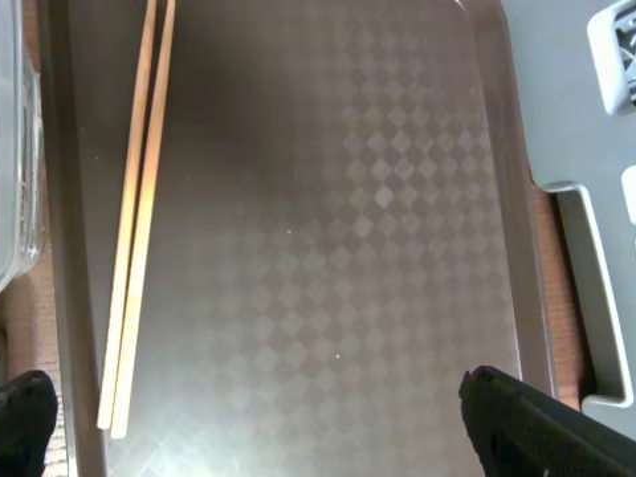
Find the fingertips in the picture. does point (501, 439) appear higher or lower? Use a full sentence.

Point (501, 439) is lower in the picture.

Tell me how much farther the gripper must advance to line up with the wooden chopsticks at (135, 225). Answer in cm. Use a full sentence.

Only counting the approach direction, the wooden chopsticks at (135, 225) are forward of the fingertip plane by 13.8 cm.

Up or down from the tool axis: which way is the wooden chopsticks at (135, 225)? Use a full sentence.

To aim directly at the wooden chopsticks at (135, 225), the end effector must shift, in its own frame, down.

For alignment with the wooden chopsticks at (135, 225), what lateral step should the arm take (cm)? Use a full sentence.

Seen from the wrist camera, the wooden chopsticks at (135, 225) are offset from the fingertips by 6.6 cm to the left.

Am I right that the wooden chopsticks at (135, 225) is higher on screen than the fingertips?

Yes.

